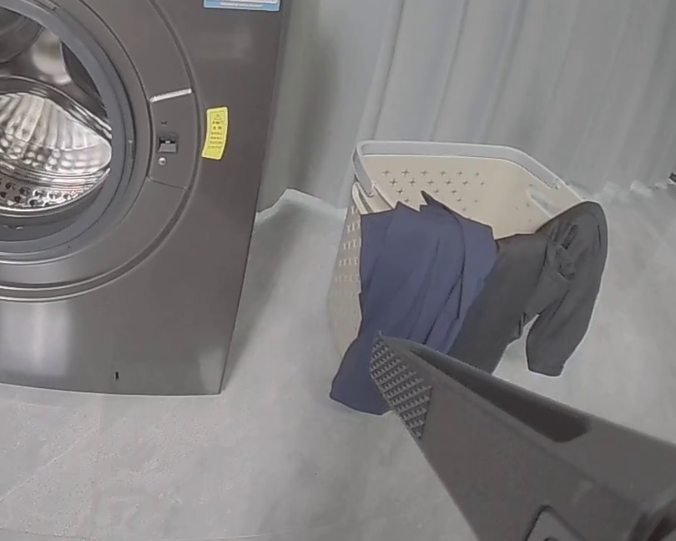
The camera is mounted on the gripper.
estimated depth of pixel x=218, y=297	541 millimetres.
camera range to the steel drum at pixel x=11, y=115	542 millimetres.
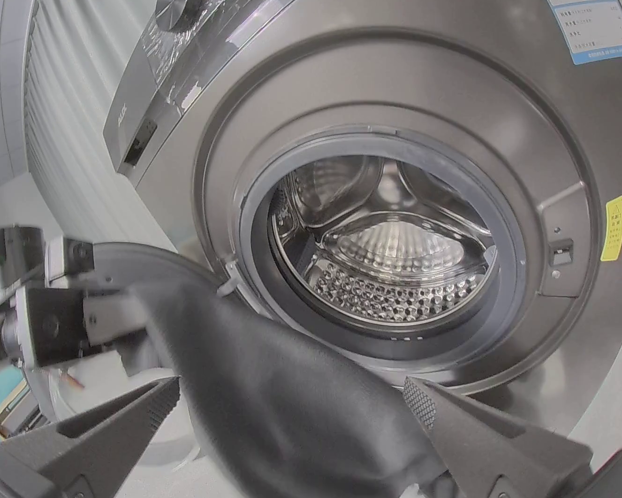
estimated depth of pixel x=120, y=114	251 millimetres.
camera range to pixel x=374, y=332	384 millimetres.
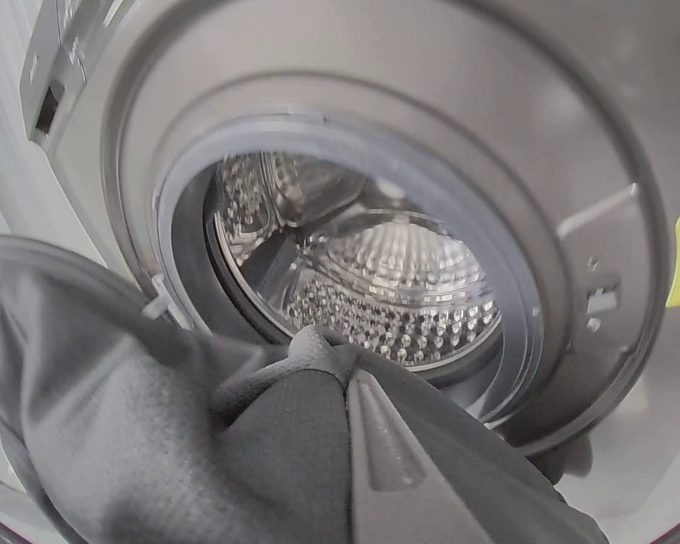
estimated depth of pixel x=230, y=261	369 millimetres.
camera range to pixel x=551, y=86	92 millimetres.
